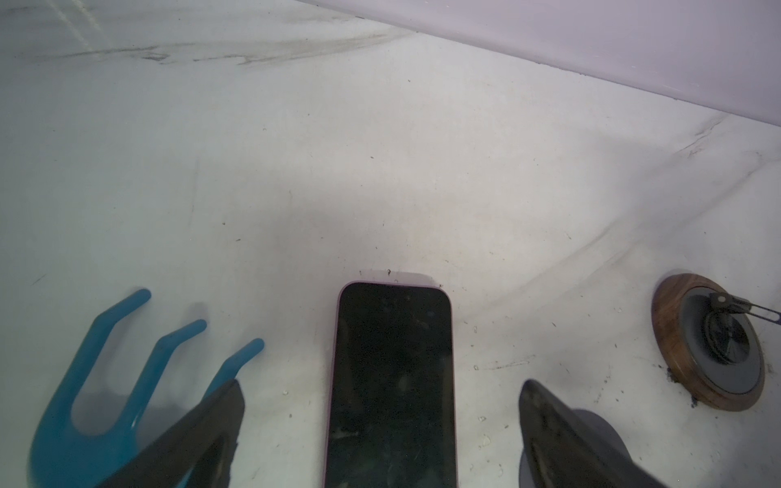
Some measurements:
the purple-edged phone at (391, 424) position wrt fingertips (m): 0.00 to the right; 0.06 down; 0.03 forward
